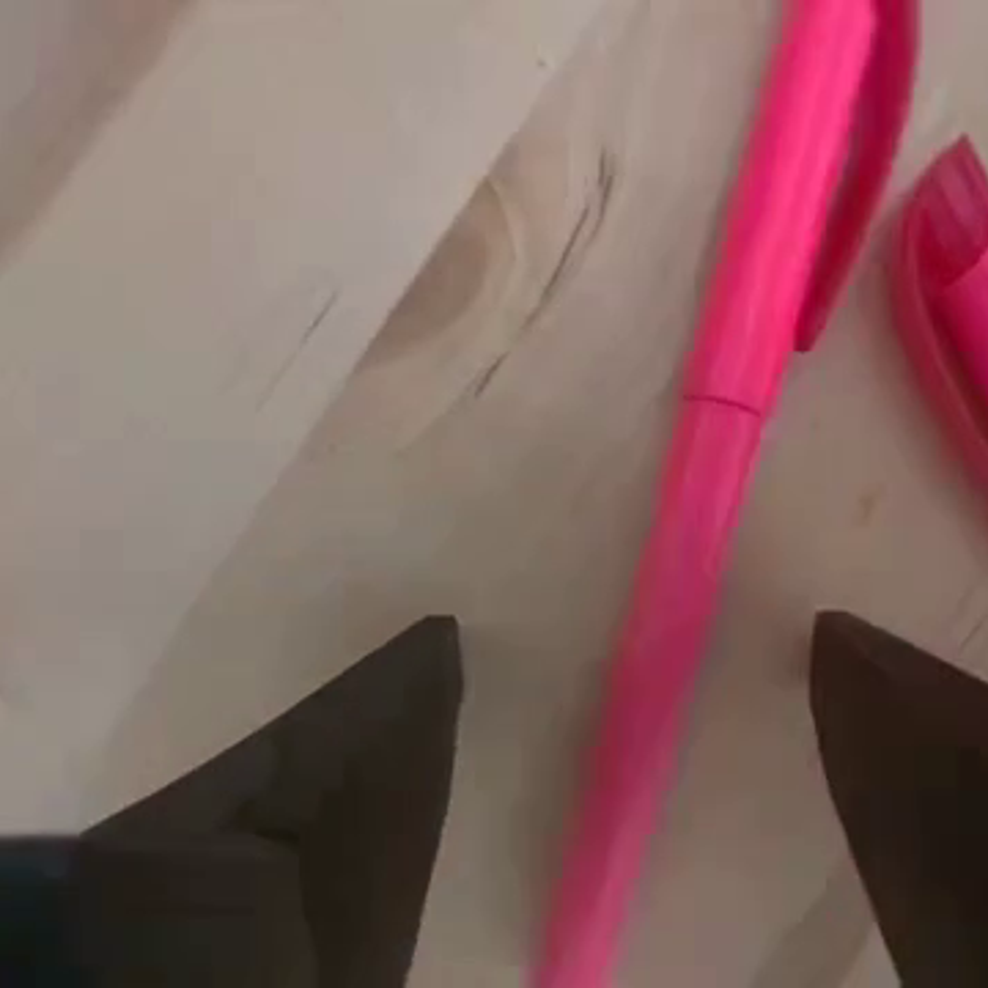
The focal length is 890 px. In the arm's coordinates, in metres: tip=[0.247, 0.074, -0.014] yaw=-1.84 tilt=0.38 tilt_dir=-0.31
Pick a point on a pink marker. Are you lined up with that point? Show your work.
Pink marker: at (706, 522)
Going straight down, the gripper lands at: (640, 651)
Error right in the image ≈ 0.008 m
Error up in the image ≈ 0.017 m
Image right, in the arm's axes = (cos(yaw), sin(yaw)) = (cos(-1.84), sin(-1.84)) = (-0.266, -0.964)
Image up, in the arm's axes = (-sin(yaw), cos(yaw)) = (0.964, -0.266)
Move = error right · image right + error up · image up = 0.008 · (-0.266, -0.964) + 0.017 · (0.964, -0.266) = (0.014, -0.012) m
Target = tip + move = (0.247, 0.074) + (0.014, -0.012) = (0.261, 0.062) m
Length of the move = √(0.014² + (-0.012)²) = 0.018 m
Lined up (within 0.02 m)? 0.018 < 0.02, so yes
